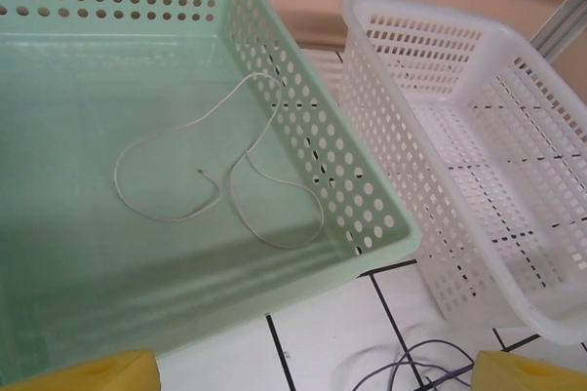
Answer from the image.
Does pointing the jaws straight at the teal basket seen at [102, 70] require an upward or a downward shift in the gripper camera image?
(1) down (2) up
2
Camera view: the teal basket seen at [102, 70] left or right of the gripper?
(1) right (2) left
2
Robot, how far forward along the tool axis is the teal basket seen at [102, 70] from your fingertips?
(1) 826 millimetres (2) 181 millimetres (3) 300 millimetres (4) 498 millimetres
3
